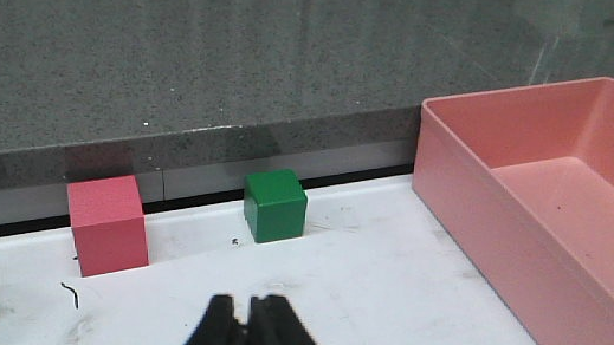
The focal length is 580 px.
Prompt: Taking x to grow rightward, would the offset dx = x_object - x_centre for the pink plastic bin at (523, 169) be negative or positive? Format: JSON
Response: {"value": "positive"}

Prompt: Would the large pink cube at (105, 207) have to move rightward in the picture to reach its centre? Format: JSON
Response: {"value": "yes"}

